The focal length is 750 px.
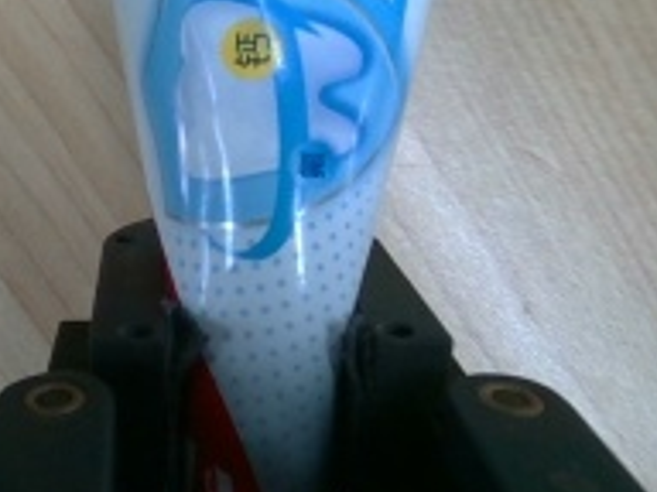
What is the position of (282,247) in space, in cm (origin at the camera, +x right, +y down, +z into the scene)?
(-0.5, 0.0, 7.1)

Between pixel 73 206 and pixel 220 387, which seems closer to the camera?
pixel 220 387

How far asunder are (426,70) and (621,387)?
0.213 feet

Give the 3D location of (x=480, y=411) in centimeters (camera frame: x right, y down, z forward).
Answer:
(1.3, 1.5, 7.1)

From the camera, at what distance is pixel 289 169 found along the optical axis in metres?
0.069

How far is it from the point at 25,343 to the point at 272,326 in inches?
2.91

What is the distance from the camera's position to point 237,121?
2.65 inches

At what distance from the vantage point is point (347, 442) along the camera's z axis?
0.250 feet

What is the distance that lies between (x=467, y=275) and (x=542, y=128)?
0.028 metres

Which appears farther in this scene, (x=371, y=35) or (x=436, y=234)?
(x=436, y=234)

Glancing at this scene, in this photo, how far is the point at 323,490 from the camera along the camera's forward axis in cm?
7.8

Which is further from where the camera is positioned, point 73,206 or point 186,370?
point 73,206

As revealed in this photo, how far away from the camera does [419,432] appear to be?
3.00 inches

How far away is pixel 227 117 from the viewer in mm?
67

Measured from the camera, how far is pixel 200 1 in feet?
0.212

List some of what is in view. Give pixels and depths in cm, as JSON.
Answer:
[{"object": "toothpaste tube", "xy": [268, 83], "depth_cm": 6.7}]

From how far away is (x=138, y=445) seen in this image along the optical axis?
0.070m
